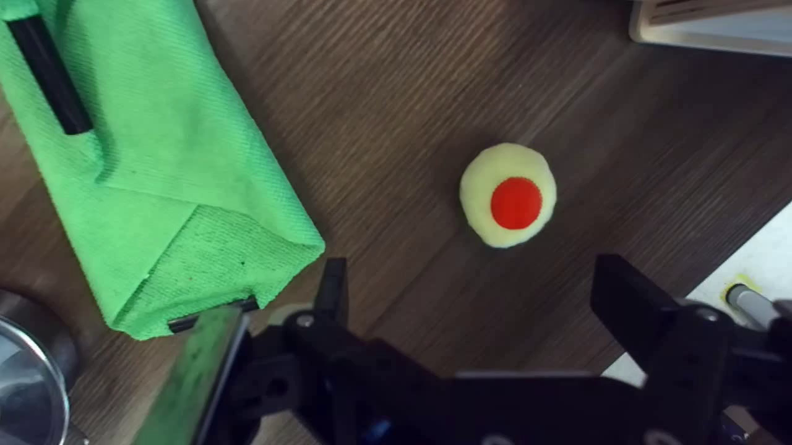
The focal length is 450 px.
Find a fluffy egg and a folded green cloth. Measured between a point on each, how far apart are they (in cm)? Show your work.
Fluffy egg: pixel (507, 194), depth ≈ 23.6 cm
Folded green cloth: pixel (160, 155), depth ≈ 21.7 cm
Gap across the image ≈ 17.1 cm
Depth gap = 23.6 − 21.7 = 1.9 cm
Straight-line distance = √(gap across the image² + depth gap²) = √(17.1² + 1.9²) = 17.2 cm
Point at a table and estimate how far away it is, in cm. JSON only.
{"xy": [396, 186], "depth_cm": 25.6}
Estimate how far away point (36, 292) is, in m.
0.245
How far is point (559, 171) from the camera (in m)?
0.267
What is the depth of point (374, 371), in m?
0.089
